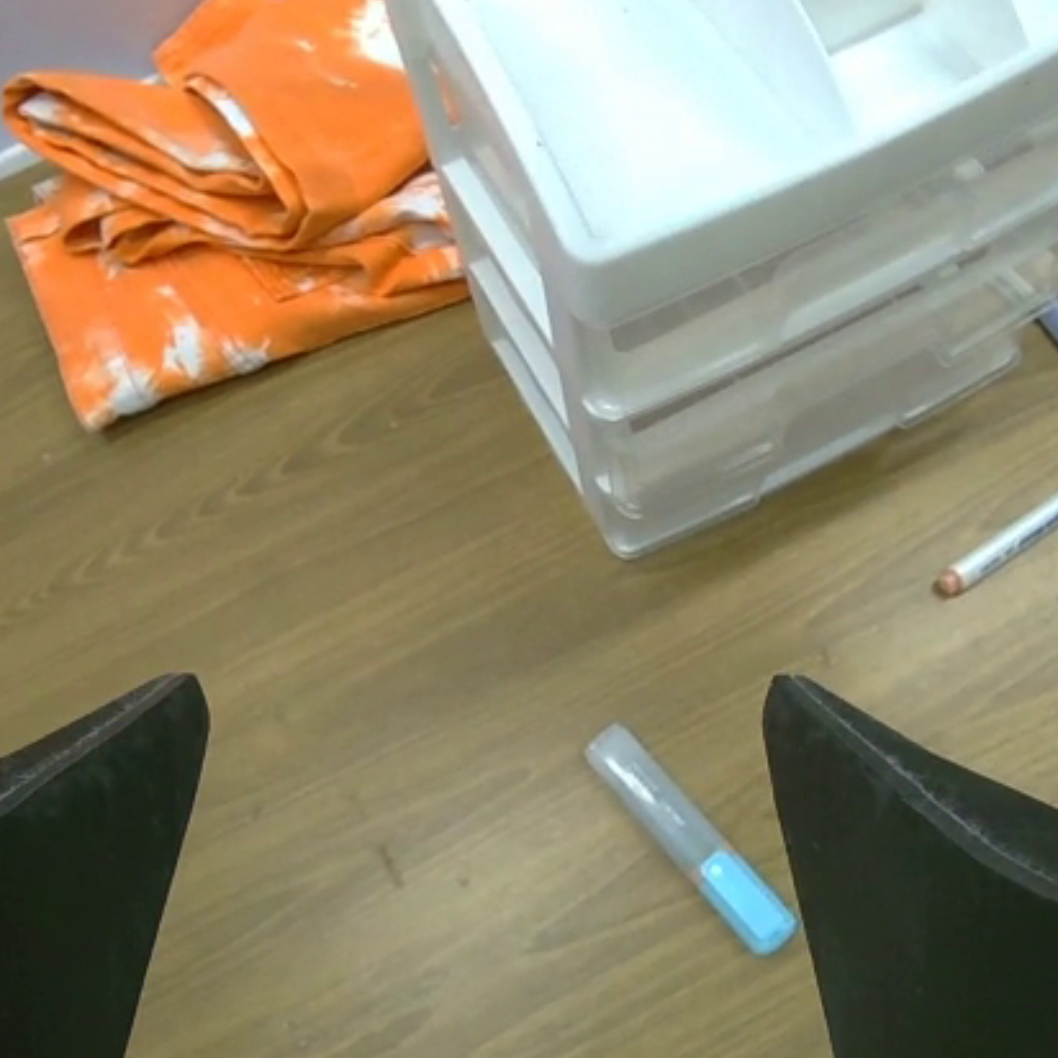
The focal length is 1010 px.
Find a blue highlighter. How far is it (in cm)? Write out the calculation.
Location: (753, 910)
Opposite edges: (602, 736), (781, 944)
Span in the image = sqrt((781 - 602)^2 + (944 - 736)^2) = 274 px
Actual span ≈ 11.6 cm
Depth = focal length * actual span / span in the image = 1010 * 11.6 / 274 = 42.8 cm
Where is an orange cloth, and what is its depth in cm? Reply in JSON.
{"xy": [245, 216], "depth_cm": 56.4}
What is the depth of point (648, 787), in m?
0.452
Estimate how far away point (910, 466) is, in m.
0.505
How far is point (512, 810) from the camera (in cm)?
47.0
